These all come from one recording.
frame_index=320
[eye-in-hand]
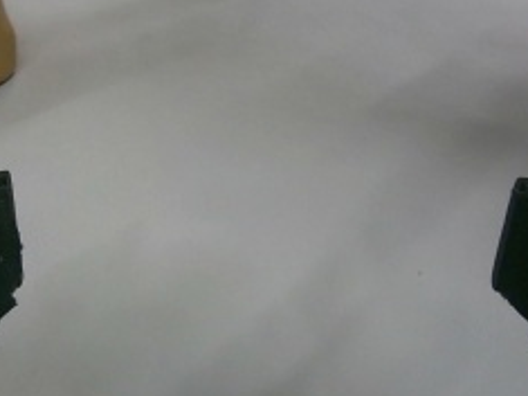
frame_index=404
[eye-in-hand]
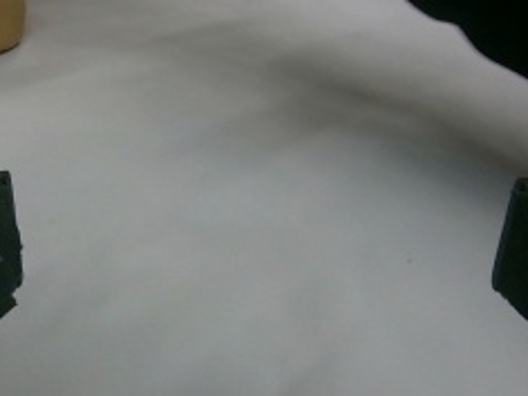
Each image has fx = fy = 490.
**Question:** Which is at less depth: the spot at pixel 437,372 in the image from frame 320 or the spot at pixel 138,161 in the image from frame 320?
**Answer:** spot at pixel 437,372 in the image from frame 320

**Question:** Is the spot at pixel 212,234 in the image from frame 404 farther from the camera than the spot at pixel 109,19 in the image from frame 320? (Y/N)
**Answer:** N

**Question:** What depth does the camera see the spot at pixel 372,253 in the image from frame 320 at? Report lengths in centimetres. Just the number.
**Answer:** 21.6

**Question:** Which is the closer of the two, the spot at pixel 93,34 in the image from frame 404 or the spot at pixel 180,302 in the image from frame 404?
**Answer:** spot at pixel 180,302 in the image from frame 404

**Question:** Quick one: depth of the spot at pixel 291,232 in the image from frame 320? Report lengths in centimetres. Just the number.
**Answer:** 21.4

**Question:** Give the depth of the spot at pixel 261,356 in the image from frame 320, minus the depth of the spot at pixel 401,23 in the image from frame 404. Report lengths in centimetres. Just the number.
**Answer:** -21.9

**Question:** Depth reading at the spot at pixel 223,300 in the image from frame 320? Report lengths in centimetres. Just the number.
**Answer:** 18.7

